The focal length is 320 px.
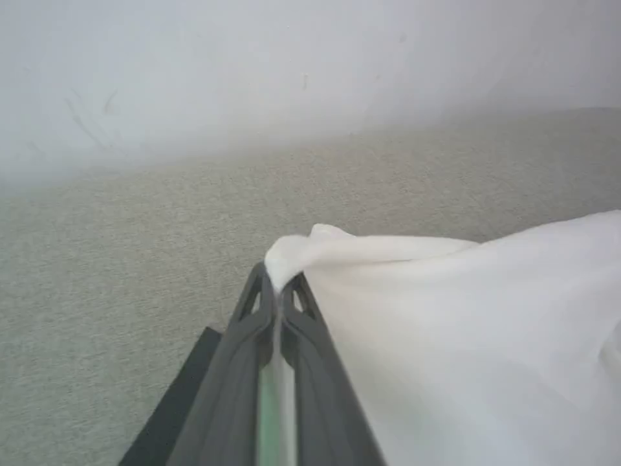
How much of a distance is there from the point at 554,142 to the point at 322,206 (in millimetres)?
336

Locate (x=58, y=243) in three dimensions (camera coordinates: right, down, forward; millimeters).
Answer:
(-191, 8, 224)

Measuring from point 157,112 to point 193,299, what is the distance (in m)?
0.248

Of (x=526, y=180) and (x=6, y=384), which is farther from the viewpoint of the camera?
(x=526, y=180)

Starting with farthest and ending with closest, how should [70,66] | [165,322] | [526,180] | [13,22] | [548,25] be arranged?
[548,25] → [526,180] → [70,66] → [13,22] → [165,322]

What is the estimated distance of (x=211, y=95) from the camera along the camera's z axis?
0.349 m

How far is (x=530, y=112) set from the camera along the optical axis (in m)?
0.531

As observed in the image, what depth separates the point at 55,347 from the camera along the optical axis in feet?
0.578

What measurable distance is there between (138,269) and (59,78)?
0.752 feet

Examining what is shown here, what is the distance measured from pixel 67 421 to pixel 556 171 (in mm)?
480

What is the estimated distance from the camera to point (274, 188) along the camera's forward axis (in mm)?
289

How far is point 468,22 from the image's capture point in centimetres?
36.7

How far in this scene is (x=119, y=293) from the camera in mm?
202

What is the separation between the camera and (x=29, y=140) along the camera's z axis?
1.055ft

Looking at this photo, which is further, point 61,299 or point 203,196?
point 203,196

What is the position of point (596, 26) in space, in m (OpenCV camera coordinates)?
(0.385, -0.278, 0.421)

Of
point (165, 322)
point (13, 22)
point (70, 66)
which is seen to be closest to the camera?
point (165, 322)

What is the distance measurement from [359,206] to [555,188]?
0.220 meters

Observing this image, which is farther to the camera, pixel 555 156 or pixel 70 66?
pixel 555 156

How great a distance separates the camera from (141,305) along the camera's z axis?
0.199m

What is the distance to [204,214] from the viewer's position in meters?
0.258

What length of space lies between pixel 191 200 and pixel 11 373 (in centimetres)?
16.4

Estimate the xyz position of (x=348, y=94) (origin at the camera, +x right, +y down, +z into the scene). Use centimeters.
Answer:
(4.7, -17.6, 40.2)
